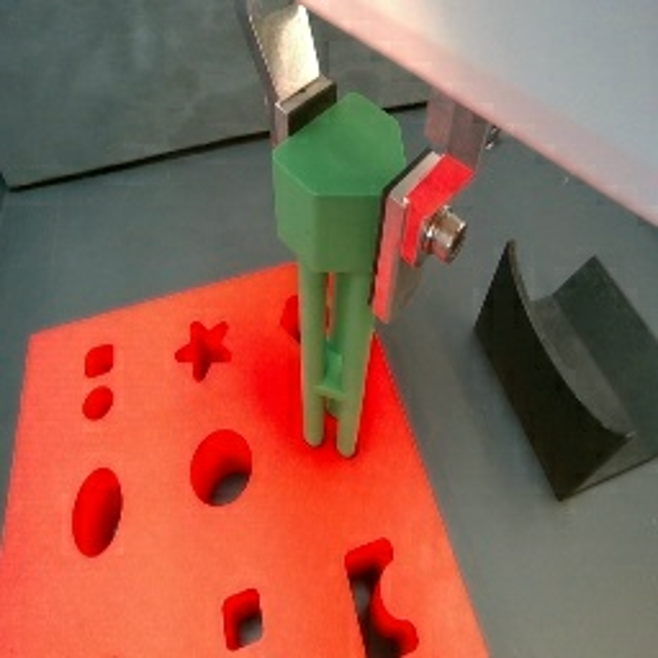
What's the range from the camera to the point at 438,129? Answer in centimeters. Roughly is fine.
Estimated at 11 centimeters.
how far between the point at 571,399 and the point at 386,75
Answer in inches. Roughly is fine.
Best guess: 14 inches.
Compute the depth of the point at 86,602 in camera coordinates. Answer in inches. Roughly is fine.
It's 8 inches away.
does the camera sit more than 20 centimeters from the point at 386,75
yes
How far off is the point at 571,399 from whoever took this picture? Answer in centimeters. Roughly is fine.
24 centimeters or so.
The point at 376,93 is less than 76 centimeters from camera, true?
yes
